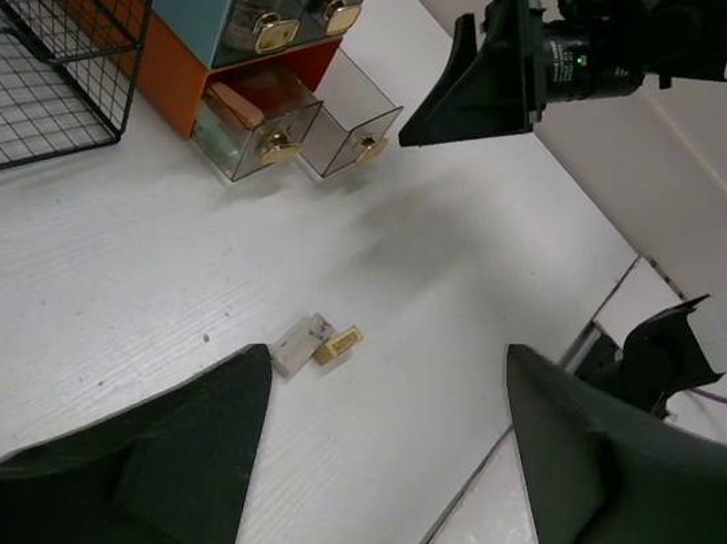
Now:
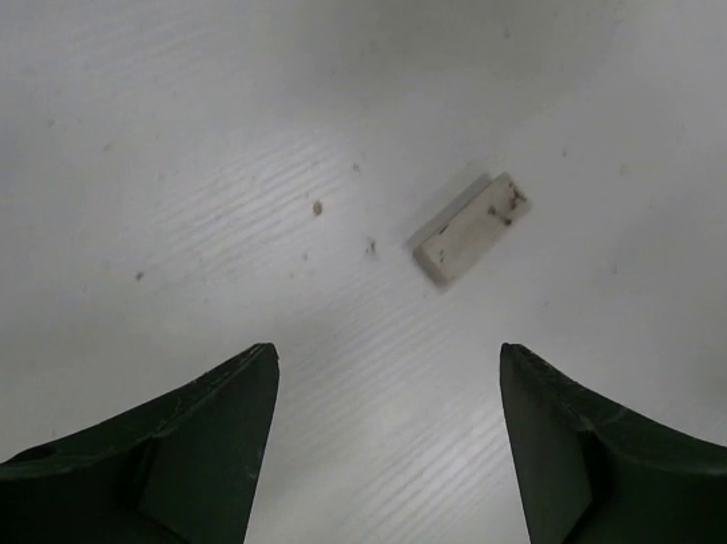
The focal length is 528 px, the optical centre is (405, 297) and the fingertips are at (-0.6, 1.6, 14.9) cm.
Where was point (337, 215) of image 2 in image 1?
[218, 341]
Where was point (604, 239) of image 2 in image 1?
[381, 345]
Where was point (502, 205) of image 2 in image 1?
[316, 329]
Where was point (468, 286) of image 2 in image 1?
[301, 377]
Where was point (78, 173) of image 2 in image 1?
[60, 328]
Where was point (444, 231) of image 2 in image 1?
[284, 345]
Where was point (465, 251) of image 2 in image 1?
[298, 355]
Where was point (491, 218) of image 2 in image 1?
[310, 336]
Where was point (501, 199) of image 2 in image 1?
[316, 326]
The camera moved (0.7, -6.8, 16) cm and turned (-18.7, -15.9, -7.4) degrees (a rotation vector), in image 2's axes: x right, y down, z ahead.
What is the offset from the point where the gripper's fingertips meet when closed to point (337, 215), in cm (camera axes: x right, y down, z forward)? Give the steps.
Match in image 1: (218, 341)
Lens distortion: small
With the camera's turn undone = (218, 341) rotated by (18.7, 15.9, 7.4) degrees = (376, 153)
Shift in y = 153 - 215 = -62 px
Pixels from centre = 153 - 297 = -144 px
Depth = (focal length * move down - pixels from centre * move ahead) / shift = (528 * (-6.8) - (-144) * 16) / (-62) = (-3590.4 - (-2304)) / (-62) = -1286.4 / (-62) = 20.7 cm
Right of the camera = (x - centre x) * depth / focal length = (337 - 405) * 20.7 / 528 = -2.7 cm
Down from the camera = (y - centre y) * depth / focal length = (215 - 297) * 20.7 / 528 = -3.2 cm
From the fingertips = (right, down, depth) - fingertips = (-2.7, -3.2, 20.7) - (-0.6, 1.6, 14.9) = (-2.1, -4.8, 5.8) cm
Between the fingers? no
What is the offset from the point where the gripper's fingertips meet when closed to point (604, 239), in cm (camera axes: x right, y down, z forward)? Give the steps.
Match in image 1: (381, 345)
Lens distortion: small
With the camera's turn undone = (381, 345) rotated by (18.7, 15.9, 7.4) degrees = (537, 175)
Shift in x = 537 - 604 = -67 px
Pixels from centre = 537 - 405 = 132 px
Depth = (focal length * move right - pixels from centre * move ahead) / shift = (528 * 0.7 - 132 * 16) / (-67) = (369.6 - 2112) / (-67) = -1742.4 / (-67) = 26.0 cm
Right of the camera = (x - centre x) * depth / focal length = (604 - 405) * 26.0 / 528 = 9.8 cm
Down from the camera = (y - centre y) * depth / focal length = (239 - 297) * 26.0 / 528 = -2.9 cm
From the fingertips = (right, down, depth) - fingertips = (9.8, -2.9, 26.0) - (-0.6, 1.6, 14.9) = (10.4, -4.5, 11.1) cm
Between the fingers? no
